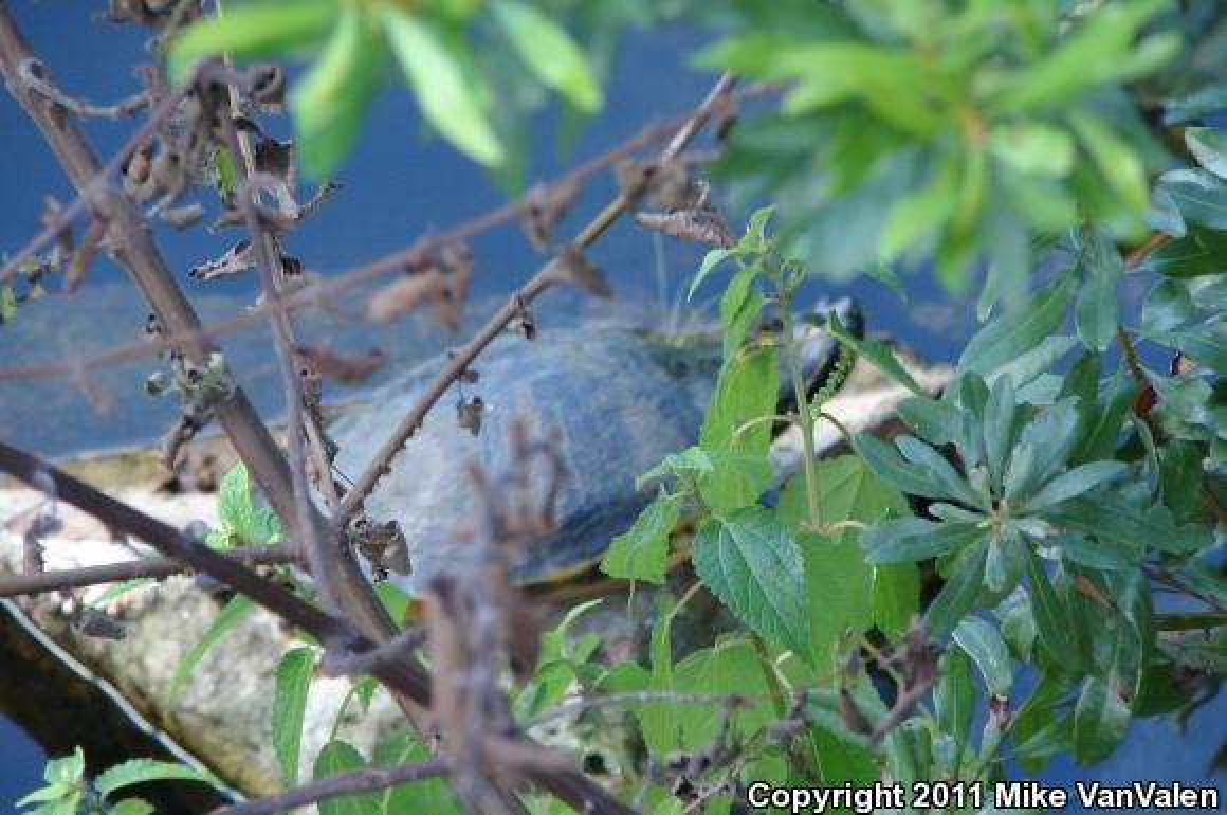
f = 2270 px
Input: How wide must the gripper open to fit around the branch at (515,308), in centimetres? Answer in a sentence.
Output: The width of the branch at (515,308) is 0.7 cm.
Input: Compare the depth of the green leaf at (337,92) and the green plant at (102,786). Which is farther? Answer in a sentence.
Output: Between the green leaf at (337,92) and the green plant at (102,786), the more distant from the lens is the green plant.
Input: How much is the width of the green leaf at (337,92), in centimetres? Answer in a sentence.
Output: To fit around the green leaf at (337,92), the fingers should spread 2.2 cm.
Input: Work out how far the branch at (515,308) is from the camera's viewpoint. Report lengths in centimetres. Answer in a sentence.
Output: The camera sees the branch at (515,308) at a depth of 100.3 cm.
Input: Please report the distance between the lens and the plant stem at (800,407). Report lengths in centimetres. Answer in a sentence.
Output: The range from the camera to the plant stem at (800,407) is 121.2 cm.
